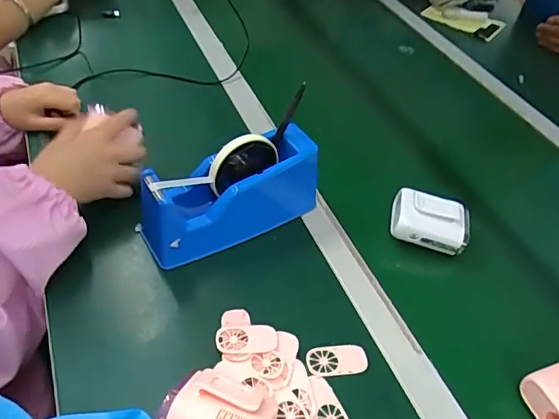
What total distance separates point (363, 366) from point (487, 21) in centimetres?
89.7

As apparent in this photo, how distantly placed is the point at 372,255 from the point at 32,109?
1.671 feet

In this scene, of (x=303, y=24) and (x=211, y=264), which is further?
(x=303, y=24)

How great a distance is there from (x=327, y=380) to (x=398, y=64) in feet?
2.385

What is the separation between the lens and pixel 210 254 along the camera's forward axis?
1.771 feet

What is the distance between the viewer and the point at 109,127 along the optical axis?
526 mm

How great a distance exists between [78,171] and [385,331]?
371mm

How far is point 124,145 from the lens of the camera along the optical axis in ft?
1.778

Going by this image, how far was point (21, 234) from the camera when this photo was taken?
1.463 feet

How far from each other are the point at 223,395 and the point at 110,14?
817mm

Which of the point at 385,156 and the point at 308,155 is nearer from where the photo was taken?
the point at 308,155

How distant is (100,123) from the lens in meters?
0.531

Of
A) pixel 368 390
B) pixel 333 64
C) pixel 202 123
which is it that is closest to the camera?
pixel 368 390

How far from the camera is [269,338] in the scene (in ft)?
1.529

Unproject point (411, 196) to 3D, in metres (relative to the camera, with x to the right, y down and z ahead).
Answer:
(0.157, -0.016, 0.578)

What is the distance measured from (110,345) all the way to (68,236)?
0.117 metres

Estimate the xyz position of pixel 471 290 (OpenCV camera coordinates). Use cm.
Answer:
(22.6, 9.6, 57.8)

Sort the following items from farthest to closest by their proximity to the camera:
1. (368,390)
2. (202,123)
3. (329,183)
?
(329,183) → (202,123) → (368,390)

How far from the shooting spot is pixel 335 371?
46.1 cm

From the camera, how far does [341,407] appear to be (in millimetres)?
438

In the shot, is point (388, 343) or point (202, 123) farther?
point (202, 123)

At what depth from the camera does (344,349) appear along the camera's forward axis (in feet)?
1.561

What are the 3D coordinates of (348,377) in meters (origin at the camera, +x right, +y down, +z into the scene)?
(0.065, 0.159, 0.458)
